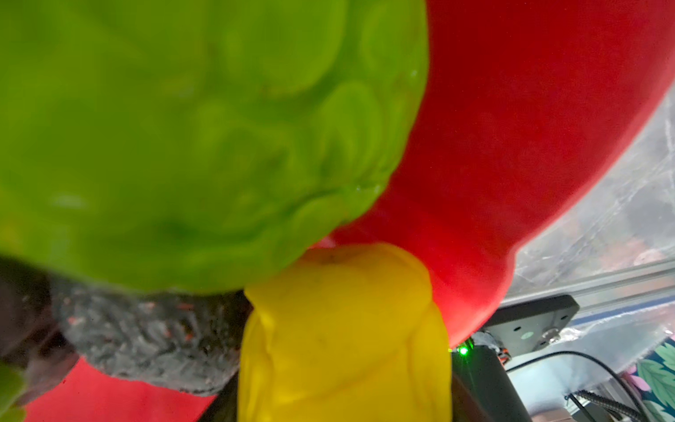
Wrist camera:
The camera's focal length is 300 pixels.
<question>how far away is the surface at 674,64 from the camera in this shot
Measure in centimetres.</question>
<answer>About 5.1 cm</answer>
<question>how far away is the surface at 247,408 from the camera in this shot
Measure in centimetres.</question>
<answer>About 6.5 cm</answer>
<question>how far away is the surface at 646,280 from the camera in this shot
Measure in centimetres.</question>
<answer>About 23.5 cm</answer>
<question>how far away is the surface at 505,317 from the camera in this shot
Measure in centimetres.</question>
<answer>About 21.8 cm</answer>
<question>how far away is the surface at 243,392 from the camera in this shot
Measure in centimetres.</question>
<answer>About 6.7 cm</answer>
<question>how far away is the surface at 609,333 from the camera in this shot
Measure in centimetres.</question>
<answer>About 28.6 cm</answer>
